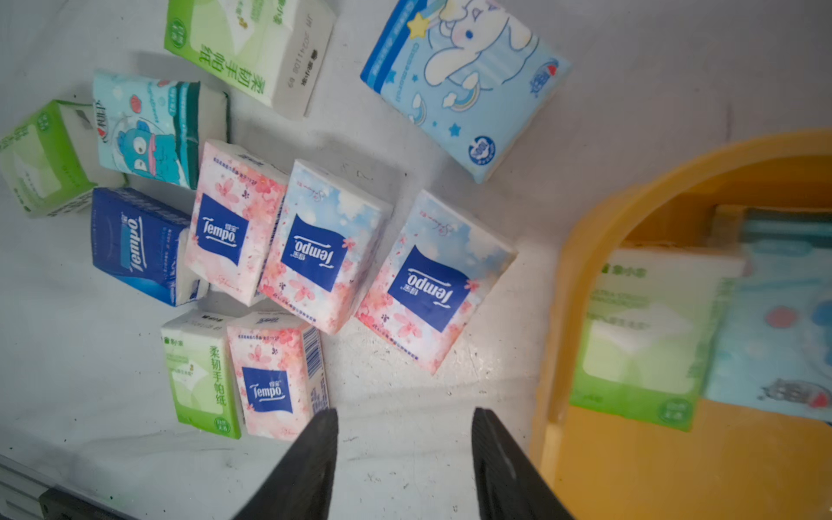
### If this image is rotated 90 degrees clockwise, would the light green packet seen at (644, 332) end up below or above the gripper?
below

### To shift a digital zoom from framing the light green packet seen at (644, 332) to framing the pink-white packet seen at (433, 284), which horizontal direction must the view pan in the image, left or right?
left

